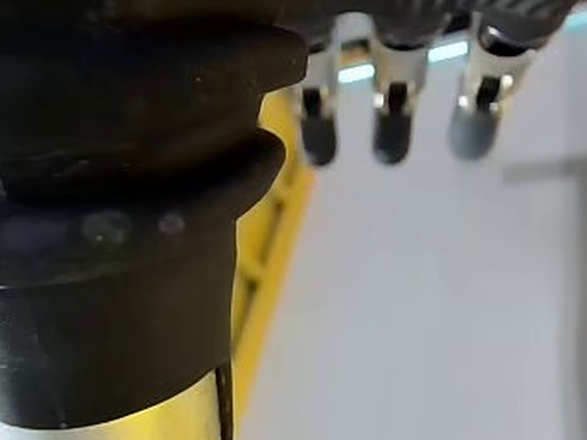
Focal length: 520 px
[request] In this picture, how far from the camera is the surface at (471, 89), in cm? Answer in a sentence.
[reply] In this image, the depth of the surface at (471, 89) is roughly 15.9 cm.
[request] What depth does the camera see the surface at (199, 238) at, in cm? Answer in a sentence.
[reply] The estimated depth of the surface at (199, 238) from the camera is 6.8 cm.
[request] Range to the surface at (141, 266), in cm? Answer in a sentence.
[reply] The surface at (141, 266) sits 6.5 cm from the camera.
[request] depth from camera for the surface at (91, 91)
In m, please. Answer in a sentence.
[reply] Seen from the camera, the surface at (91, 91) lies at a depth of 0.053 m.
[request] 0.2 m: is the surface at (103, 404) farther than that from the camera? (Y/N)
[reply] N
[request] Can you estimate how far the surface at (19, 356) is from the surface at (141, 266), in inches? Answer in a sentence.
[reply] Measured point to point, the surface at (141, 266) and the surface at (19, 356) are 0.8 in apart.
